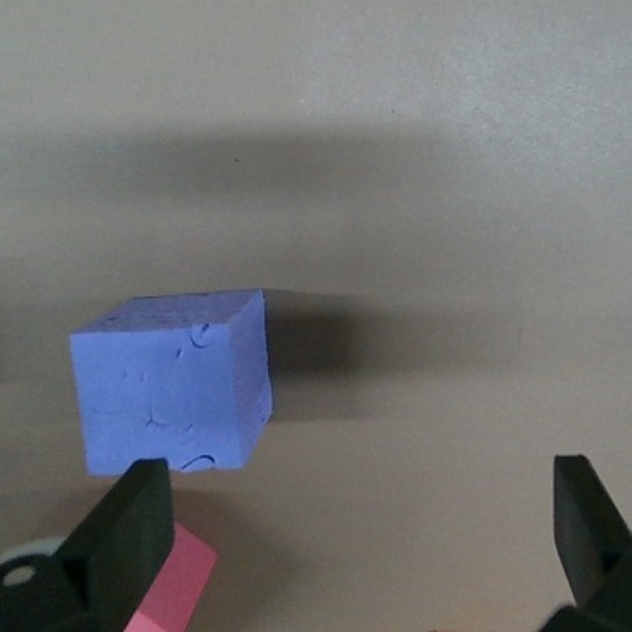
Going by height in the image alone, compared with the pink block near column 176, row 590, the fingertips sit higher.
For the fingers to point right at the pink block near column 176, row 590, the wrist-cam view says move down.
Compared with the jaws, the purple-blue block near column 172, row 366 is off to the left.
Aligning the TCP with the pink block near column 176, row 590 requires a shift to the left.
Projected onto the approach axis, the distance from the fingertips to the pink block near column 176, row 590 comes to 0.112 metres.
